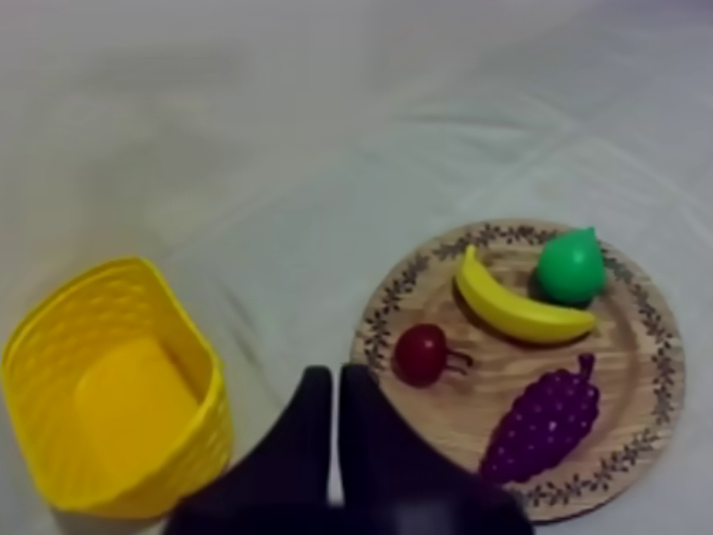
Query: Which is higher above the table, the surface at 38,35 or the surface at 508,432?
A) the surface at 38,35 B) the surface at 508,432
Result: A
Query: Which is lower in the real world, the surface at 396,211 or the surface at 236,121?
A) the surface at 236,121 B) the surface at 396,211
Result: B
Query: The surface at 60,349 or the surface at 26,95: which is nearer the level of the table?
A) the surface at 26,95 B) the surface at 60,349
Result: B
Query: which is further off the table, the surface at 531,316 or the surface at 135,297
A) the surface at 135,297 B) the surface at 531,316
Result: A
